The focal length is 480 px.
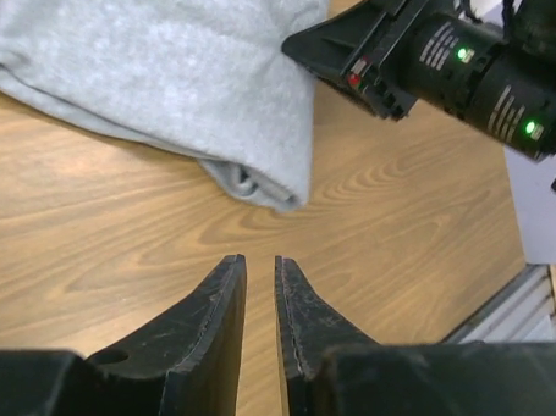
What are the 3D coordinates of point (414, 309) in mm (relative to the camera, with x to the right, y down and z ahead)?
(137, 101, 476)

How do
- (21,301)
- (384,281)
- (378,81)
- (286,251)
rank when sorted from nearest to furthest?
(21,301), (378,81), (286,251), (384,281)

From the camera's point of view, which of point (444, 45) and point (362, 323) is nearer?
point (444, 45)

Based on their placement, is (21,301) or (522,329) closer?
(21,301)

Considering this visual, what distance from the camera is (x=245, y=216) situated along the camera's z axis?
0.349 meters

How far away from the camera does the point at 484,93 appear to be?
274mm

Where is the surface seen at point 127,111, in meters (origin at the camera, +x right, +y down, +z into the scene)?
(-0.088, -0.056, 0.280)

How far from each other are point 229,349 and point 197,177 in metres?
0.229

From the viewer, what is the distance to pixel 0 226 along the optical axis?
0.246 metres

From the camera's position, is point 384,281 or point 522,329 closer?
point 384,281

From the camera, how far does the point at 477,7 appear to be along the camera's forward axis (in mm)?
331

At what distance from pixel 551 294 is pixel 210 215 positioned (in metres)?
0.596

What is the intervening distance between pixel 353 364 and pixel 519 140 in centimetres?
27.5

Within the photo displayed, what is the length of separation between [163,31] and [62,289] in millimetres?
167

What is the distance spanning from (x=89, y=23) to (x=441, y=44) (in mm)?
207

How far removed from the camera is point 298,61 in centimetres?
35.9

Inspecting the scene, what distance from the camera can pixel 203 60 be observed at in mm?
315

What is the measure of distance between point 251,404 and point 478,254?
0.358m

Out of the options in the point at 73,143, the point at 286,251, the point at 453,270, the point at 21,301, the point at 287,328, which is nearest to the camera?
the point at 287,328

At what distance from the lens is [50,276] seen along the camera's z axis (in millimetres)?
260

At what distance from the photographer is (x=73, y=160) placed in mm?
273

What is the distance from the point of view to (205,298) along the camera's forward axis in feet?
0.344

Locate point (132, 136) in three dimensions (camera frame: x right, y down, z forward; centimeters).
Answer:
(-8.8, -4.4, 29.1)
